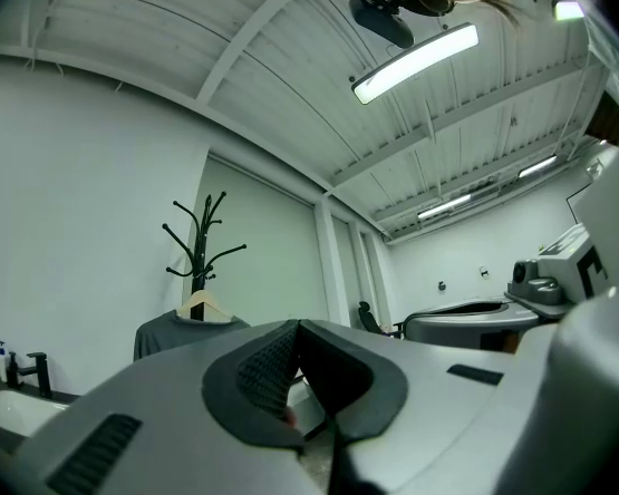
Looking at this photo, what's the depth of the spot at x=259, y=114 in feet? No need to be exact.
4

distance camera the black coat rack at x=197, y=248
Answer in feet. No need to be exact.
2

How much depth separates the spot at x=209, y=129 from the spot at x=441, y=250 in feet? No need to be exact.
9

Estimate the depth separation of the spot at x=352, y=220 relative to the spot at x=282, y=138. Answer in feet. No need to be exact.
5

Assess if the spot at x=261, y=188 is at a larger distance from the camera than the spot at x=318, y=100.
Yes

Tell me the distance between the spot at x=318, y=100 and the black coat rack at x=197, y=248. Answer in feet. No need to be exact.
5

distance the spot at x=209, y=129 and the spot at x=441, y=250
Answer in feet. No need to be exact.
17

